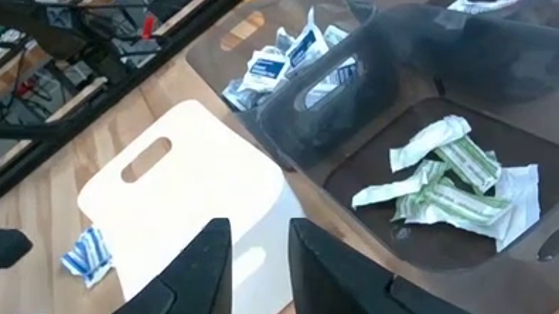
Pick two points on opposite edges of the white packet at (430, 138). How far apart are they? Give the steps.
Physical span ≈ 5.6 cm
Edges: (390, 162), (464, 120)
Apparent span = √((464 - 390)² + (162 - 120)²) = 85 px
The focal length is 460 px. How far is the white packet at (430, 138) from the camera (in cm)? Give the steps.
Depth = focal length × physical span / apparent span = 460 × 5.6 / 85 = 30.3 cm
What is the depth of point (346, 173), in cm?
36.0
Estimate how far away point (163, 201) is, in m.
0.411
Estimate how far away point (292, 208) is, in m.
0.275
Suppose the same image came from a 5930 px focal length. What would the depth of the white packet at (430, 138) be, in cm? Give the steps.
Depth = focal length × physical span / apparent span = 5930 × 5.6 / 85 = 390.7 cm
